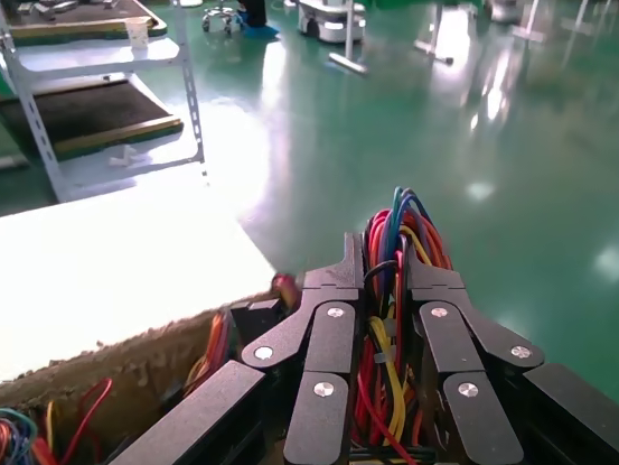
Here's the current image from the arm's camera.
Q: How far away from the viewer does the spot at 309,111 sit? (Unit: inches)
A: The spot at 309,111 sits about 122.7in away.
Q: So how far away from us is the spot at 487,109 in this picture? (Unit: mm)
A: Looks like 3118mm.
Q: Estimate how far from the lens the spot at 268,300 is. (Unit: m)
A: Around 0.406m.
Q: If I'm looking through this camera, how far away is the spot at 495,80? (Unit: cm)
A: 354.3cm from the camera.
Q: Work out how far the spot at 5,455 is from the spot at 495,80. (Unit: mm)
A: Best guess: 3812mm.
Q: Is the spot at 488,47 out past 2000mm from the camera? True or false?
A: true
